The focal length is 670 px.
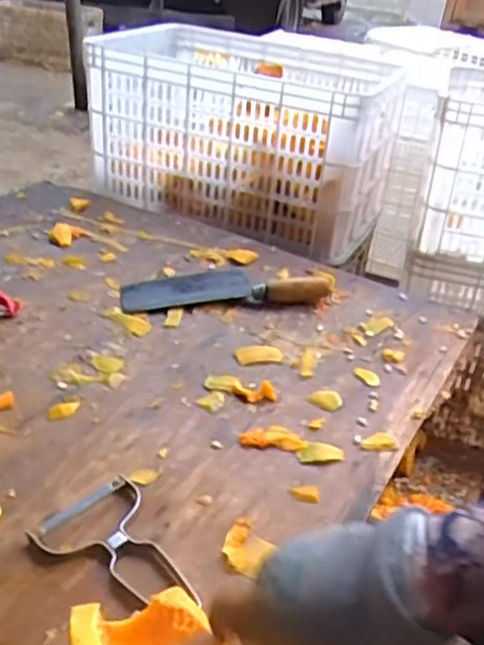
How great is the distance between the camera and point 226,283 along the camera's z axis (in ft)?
2.972

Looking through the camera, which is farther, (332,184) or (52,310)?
(332,184)

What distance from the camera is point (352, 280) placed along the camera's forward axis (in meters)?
0.925

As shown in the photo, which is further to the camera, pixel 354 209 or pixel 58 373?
pixel 354 209

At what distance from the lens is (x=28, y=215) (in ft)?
3.511

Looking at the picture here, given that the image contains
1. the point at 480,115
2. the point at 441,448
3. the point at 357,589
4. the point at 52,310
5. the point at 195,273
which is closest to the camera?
the point at 357,589

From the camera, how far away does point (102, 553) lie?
52.3 cm

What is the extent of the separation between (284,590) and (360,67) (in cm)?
117.9

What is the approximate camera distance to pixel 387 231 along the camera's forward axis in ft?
5.624

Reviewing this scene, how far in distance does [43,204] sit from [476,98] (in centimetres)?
91.3

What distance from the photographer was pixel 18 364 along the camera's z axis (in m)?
0.727

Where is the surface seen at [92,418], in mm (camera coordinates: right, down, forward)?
(-149, 96, 667)

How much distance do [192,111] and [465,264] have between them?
0.562m

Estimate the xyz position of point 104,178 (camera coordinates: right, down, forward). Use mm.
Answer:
(-263, -276, 1278)

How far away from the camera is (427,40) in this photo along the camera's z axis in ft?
6.879

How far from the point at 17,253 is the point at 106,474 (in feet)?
1.494

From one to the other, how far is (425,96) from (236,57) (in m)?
0.491

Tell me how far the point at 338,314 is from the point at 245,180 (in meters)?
0.394

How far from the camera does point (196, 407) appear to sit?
0.691 metres

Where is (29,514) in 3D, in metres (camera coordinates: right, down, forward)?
(-0.176, 0.159, 0.558)

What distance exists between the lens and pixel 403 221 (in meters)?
1.708

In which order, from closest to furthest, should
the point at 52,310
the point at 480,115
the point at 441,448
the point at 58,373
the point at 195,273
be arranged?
the point at 58,373 → the point at 52,310 → the point at 195,273 → the point at 480,115 → the point at 441,448

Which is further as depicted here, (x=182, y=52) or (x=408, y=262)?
(x=182, y=52)
